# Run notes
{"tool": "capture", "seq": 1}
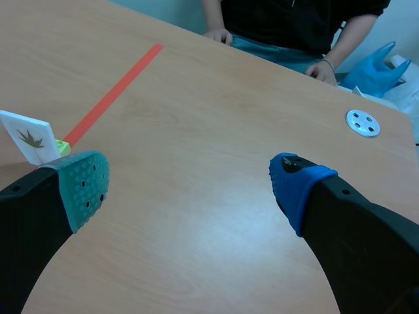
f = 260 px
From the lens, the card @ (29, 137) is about 30.8 centimeters away.
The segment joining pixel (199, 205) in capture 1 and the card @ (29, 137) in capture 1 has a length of 23.2 centimeters.
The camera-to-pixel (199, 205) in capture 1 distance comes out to 36.6 centimeters.
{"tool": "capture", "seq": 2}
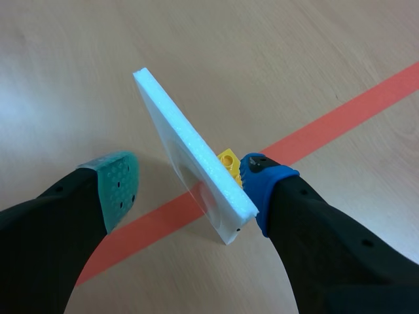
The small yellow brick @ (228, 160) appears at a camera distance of 18.3 centimeters.
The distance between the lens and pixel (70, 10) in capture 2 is 24.7 centimeters.
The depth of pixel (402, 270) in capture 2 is 6.2 centimeters.
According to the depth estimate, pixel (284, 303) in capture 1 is 31.3 centimeters from the camera.
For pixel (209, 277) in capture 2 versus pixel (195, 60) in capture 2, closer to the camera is pixel (209, 277) in capture 2.
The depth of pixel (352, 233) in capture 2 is 7.7 centimeters.
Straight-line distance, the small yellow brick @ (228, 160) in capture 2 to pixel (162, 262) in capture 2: 8.2 centimeters.
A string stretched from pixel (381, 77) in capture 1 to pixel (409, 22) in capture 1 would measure 35.3 centimeters.
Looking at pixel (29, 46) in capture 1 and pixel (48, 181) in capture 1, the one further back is pixel (29, 46) in capture 1.
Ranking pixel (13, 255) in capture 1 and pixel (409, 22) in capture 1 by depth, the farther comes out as pixel (409, 22) in capture 1.
